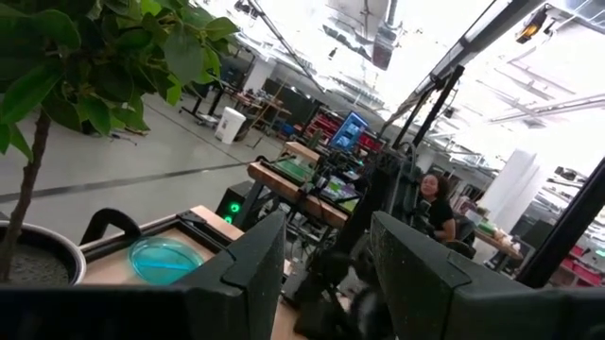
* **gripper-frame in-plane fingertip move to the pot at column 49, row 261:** left: 30 cm / down: 15 cm
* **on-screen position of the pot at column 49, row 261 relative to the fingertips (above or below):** below
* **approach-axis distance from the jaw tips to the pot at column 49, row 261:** 19 cm
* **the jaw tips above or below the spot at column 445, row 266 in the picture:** above
